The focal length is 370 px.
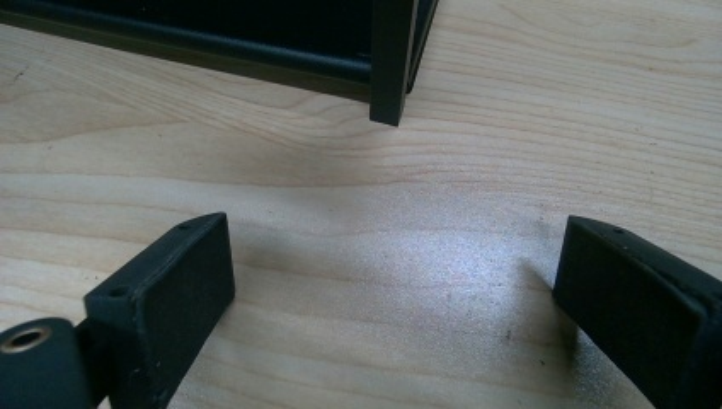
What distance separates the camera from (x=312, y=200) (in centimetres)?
14.3

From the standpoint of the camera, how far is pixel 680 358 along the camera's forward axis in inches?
2.42

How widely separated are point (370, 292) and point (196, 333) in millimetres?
63

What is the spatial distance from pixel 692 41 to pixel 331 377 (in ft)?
0.726

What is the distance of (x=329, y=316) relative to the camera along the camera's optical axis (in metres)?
0.125

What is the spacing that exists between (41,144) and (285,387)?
0.143 m

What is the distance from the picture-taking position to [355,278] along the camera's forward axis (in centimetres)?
13.0

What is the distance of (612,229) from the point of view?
0.084 metres

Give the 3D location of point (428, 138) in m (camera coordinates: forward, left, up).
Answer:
(0.154, -0.028, 0.027)

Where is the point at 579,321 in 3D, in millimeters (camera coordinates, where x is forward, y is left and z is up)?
(88, -52, -28)

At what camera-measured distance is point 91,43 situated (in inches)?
7.00

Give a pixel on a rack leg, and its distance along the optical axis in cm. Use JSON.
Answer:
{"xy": [392, 58], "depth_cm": 12.3}

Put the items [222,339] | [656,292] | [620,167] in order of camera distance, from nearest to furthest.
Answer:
[656,292] → [222,339] → [620,167]

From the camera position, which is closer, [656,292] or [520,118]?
[656,292]

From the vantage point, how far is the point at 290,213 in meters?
0.140

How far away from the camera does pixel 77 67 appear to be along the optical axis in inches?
6.77

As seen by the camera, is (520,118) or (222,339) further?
(520,118)

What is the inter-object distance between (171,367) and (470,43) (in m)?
0.177
